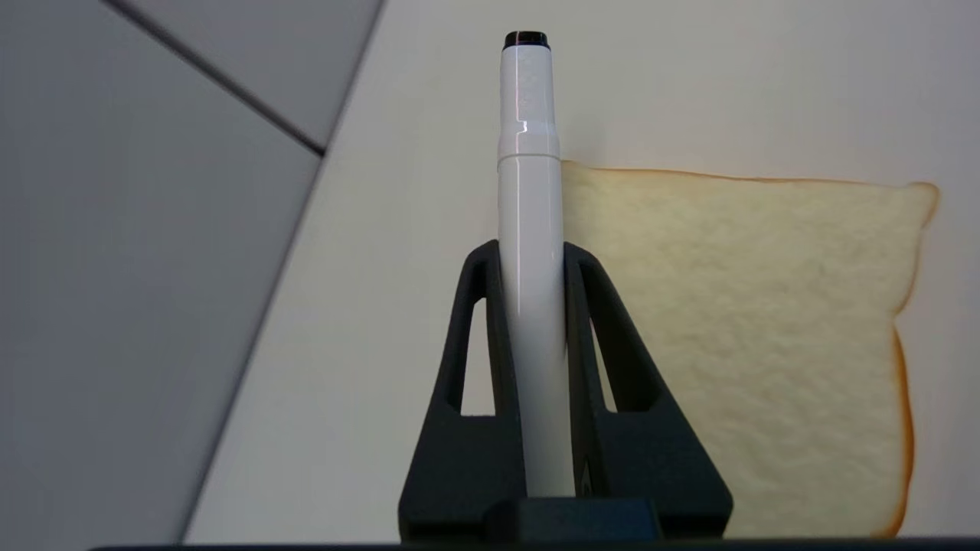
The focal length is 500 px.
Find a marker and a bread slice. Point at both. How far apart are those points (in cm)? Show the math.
Marker: pixel (529, 268), depth ≈ 12.1 cm
Bread slice: pixel (750, 345), depth ≈ 14.0 cm
Gap across the image ≈ 6.8 cm
Depth gap = 14.0 - 12.1 = 1.9 cm
Total distance = √(gap across the image² + depth gap²) = √(6.8² + 1.9²) = 7.1 cm
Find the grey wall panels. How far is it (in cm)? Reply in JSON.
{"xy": [115, 268], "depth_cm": 17.1}
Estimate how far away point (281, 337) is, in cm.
22.7
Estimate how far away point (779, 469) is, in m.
0.131
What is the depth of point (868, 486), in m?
0.124
